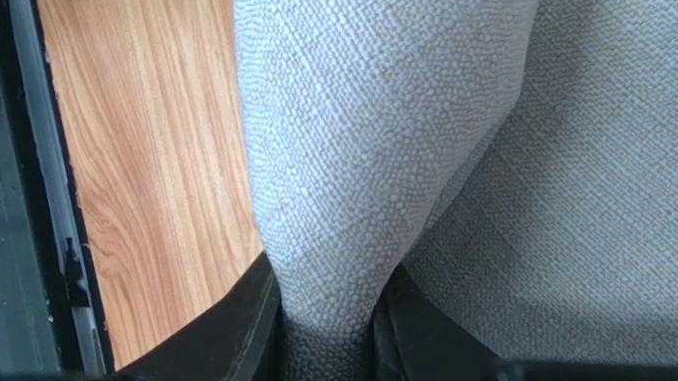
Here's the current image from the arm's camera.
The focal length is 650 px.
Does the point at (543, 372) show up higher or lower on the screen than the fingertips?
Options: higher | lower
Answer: lower
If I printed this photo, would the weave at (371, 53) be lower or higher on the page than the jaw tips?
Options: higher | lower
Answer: higher
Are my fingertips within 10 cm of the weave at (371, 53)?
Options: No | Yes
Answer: Yes
